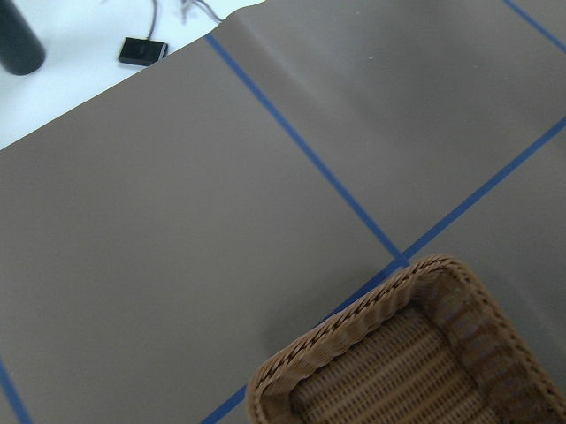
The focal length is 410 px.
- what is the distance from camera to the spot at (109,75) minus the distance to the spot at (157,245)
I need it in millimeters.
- 191 mm.
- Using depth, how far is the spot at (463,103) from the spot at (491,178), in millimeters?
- 111 mm.
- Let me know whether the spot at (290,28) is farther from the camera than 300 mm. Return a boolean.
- True
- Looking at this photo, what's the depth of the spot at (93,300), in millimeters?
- 441 mm.
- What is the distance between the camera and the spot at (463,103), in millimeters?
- 547 mm.
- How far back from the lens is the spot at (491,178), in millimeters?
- 511 mm.
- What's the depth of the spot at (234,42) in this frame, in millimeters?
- 563 mm.
